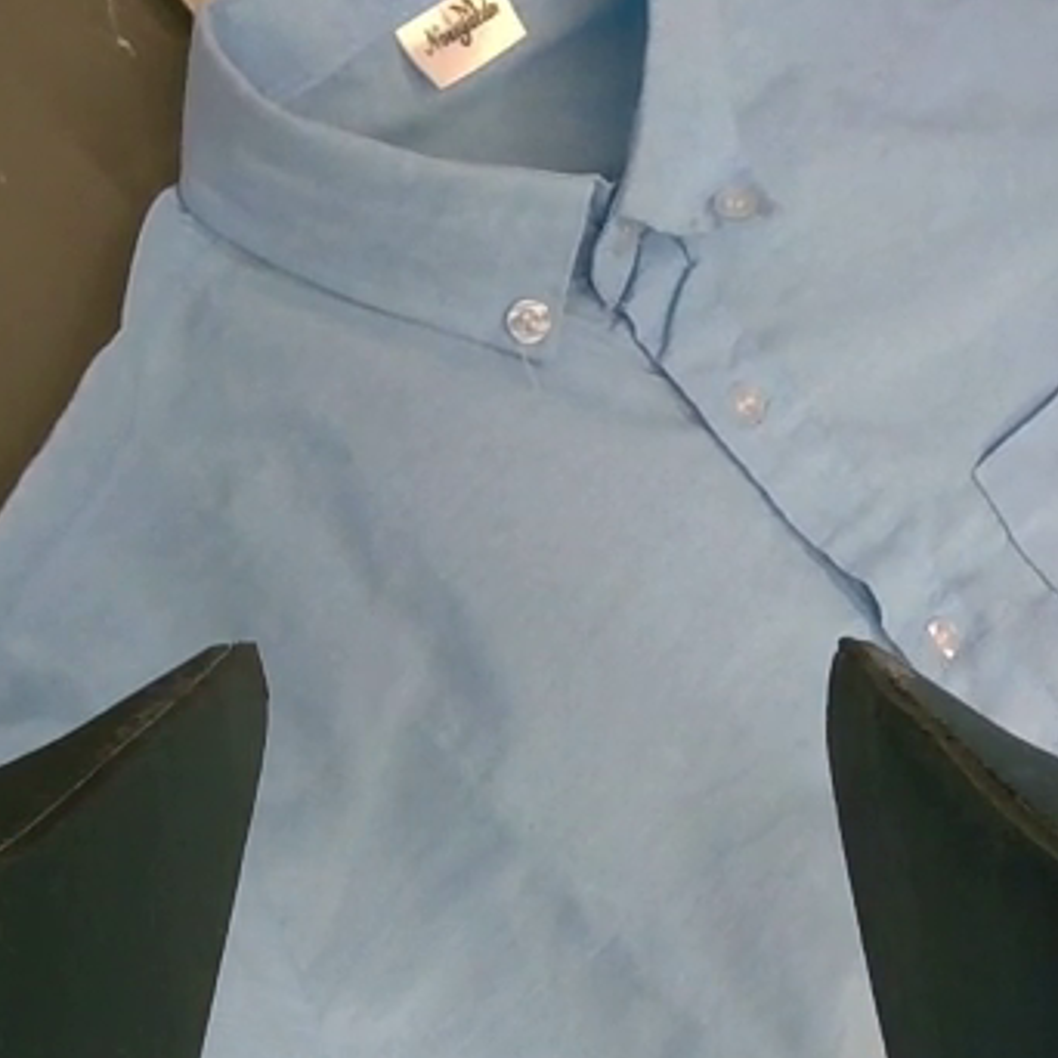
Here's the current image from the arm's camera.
- Locate the white neck label with one point. If it isn't there, say "missing".
- x=453, y=32
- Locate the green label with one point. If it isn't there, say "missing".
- missing
